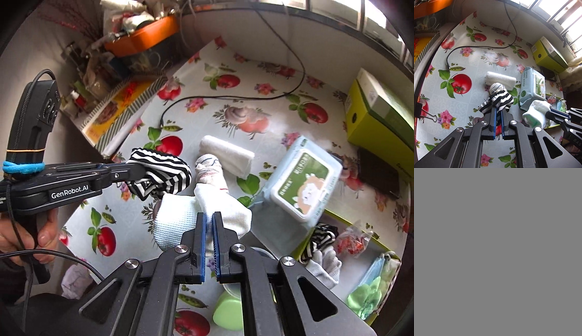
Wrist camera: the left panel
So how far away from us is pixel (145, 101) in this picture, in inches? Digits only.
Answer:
17.3
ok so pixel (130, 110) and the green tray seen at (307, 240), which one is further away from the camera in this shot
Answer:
pixel (130, 110)
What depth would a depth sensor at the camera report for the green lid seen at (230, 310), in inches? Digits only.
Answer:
5.6
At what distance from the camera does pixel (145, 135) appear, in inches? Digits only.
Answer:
14.6
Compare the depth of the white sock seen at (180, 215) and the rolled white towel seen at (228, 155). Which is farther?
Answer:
rolled white towel
